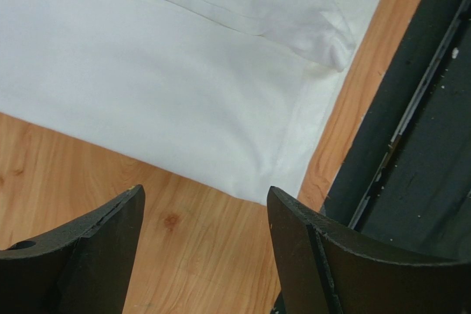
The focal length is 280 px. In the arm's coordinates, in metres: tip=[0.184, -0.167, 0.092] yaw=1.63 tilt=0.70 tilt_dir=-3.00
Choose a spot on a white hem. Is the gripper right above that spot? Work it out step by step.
White hem: pixel (186, 171)
Going straight down, the gripper lands at: (213, 164)
Gap right in the picture ≈ -0.022 m
Gap up in the picture ≈ -0.007 m
Picture right, in the arm's axes = (cos(yaw), sin(yaw)) = (cos(1.63), sin(1.63)) = (-0.059, 0.998)
Picture up, in the arm's axes = (-sin(yaw), cos(yaw)) = (-0.998, -0.059)
Move = gap right × picture right + gap up × picture up = -0.022 × (-0.059, 0.998) + (-0.007) × (-0.998, -0.059) = (0.008, -0.022) m
New position = tip + move = (0.184, -0.167) + (0.008, -0.022) = (0.192, -0.189) m
Length of the move = √(0.008² + (-0.022)²) = 0.023 m
Lined up (within 0.02 m)? 0.023 ≥ 0.02, so no
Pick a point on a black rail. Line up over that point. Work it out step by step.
Black rail: pixel (422, 131)
Going straight down, the gripper lands at: (213, 164)
Gap right in the picture ≈ 0.166 m
Gap up in the picture ≈ 0.030 m
Picture right, in the arm's axes = (cos(yaw), sin(yaw)) = (cos(1.63), sin(1.63)) = (-0.059, 0.998)
Picture up, in the arm's axes = (-sin(yaw), cos(yaw)) = (-0.998, -0.059)
Move = gap right × picture right + gap up × picture up = 0.166 × (-0.059, 0.998) + 0.030 × (-0.998, -0.059) = (-0.040, 0.164) m
New position = tip + move = (0.184, -0.167) + (-0.040, 0.164) = (0.144, -0.003) m
Length of the move = √((-0.040)² + 0.164²) = 0.169 m
Lined up to begin with (within 0.02 m)? 0.169 ≥ 0.02, so no
